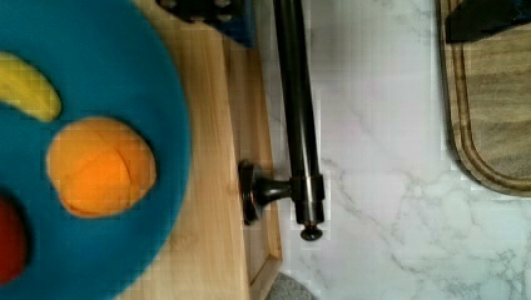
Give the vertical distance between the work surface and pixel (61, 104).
It's 140 millimeters up.
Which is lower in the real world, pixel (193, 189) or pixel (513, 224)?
Pixel (513, 224) is lower.
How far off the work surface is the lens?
It's 369 millimeters up.
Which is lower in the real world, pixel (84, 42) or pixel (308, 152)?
It's pixel (308, 152).
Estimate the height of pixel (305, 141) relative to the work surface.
Its height is 90 millimeters.
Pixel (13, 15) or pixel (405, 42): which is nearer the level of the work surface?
It's pixel (405, 42).
